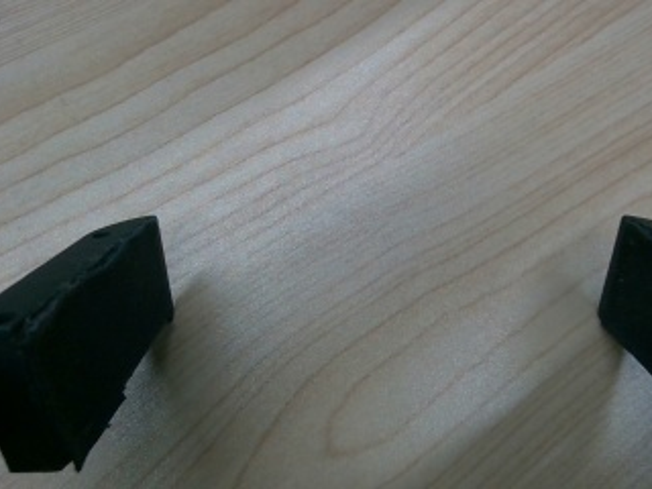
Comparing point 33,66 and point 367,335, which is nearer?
point 367,335

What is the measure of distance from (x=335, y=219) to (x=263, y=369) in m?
0.038

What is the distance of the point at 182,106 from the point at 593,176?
0.108m

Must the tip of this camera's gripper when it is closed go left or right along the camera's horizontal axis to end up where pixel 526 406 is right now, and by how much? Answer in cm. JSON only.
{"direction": "right", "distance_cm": 2.4}

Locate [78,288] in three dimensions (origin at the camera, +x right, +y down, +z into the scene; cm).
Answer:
(-3.4, 0.6, 6.3)

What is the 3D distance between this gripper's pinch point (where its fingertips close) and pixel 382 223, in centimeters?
1.0

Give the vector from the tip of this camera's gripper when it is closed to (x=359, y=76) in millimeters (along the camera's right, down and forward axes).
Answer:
(-8, -48, 10)

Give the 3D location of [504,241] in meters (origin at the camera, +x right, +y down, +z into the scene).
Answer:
(0.042, -0.001, 0.102)

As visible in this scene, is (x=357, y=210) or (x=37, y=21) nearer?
(x=357, y=210)

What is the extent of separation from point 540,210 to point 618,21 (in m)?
0.071

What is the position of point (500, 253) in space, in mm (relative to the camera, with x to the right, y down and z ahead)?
(41, 2, 101)

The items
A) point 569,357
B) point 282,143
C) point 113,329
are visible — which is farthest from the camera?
point 282,143

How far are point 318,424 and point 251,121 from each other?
0.250 ft

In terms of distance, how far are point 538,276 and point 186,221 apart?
8.3cm

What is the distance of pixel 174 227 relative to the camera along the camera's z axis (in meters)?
0.107

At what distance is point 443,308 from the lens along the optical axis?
0.317 feet

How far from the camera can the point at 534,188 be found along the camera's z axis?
10.6cm

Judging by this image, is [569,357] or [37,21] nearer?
[569,357]

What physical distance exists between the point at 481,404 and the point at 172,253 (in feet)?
0.249

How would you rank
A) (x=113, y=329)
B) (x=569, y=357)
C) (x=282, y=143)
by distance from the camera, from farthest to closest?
(x=282, y=143), (x=569, y=357), (x=113, y=329)

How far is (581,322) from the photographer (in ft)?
0.307

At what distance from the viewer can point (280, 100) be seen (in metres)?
0.119

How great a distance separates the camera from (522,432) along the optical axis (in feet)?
0.282

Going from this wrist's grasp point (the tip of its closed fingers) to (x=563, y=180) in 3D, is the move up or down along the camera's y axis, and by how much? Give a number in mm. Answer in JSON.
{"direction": "up", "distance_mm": 18}

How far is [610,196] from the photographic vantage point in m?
0.105

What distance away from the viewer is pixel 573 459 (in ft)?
0.274

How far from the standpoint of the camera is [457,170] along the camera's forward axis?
109mm
